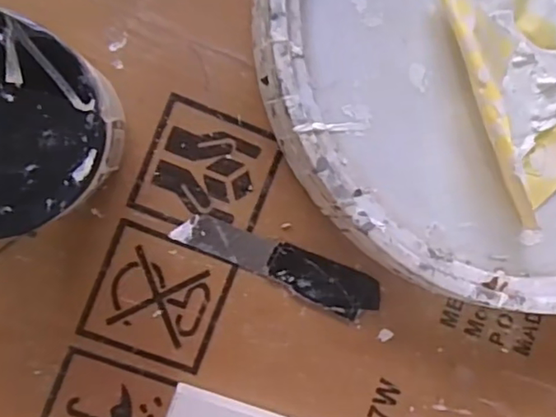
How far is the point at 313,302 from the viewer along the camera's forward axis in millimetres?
302

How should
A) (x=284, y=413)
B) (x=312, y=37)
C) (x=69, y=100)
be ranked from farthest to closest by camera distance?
(x=284, y=413) → (x=312, y=37) → (x=69, y=100)

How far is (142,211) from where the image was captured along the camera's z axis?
28.7cm

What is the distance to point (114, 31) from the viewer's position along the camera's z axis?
275 millimetres

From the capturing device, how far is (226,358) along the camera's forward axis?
0.301m

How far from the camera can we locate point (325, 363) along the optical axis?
30.9 centimetres

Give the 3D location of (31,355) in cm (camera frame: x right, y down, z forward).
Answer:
(-12.0, 7.1, 28.4)

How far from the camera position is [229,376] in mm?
301

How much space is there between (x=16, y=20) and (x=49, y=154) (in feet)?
0.160

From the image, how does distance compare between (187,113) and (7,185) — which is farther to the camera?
(187,113)

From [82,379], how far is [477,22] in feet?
0.843

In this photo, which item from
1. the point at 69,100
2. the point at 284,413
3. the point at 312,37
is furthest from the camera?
the point at 284,413

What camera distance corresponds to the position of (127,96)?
278 mm

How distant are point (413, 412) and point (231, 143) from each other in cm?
17.5

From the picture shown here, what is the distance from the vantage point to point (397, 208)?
287 mm

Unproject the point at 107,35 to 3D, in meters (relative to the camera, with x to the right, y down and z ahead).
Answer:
(-0.084, -0.085, 0.275)

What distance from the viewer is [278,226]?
0.979 feet

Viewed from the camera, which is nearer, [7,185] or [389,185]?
[7,185]

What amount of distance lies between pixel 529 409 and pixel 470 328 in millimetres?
57

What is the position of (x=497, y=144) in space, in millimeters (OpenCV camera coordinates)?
(101, -30, 262)

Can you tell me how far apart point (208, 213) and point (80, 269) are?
0.225 ft

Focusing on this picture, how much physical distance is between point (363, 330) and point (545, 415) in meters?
0.116
